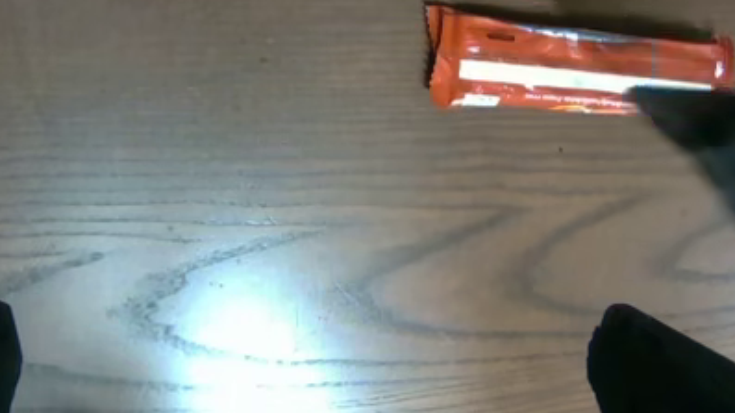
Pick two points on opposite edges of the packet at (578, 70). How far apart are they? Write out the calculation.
True size ≈ 4.5 cm
Endpoints: (577, 111), (580, 27)
Apparent size = √((580 − 577)² + (111 − 27)²) = 84 px
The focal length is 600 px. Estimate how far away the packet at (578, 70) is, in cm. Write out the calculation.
Distance = focal length × true size ÷ apparent size = 600 × 4.5 ÷ 84 = 32.1 cm
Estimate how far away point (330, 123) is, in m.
0.31
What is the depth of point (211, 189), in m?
0.30
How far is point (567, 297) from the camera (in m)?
0.35
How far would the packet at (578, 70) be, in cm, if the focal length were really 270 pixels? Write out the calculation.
Distance = focal length × true size ÷ apparent size = 270 × 4.5 ÷ 84 = 14.5 cm
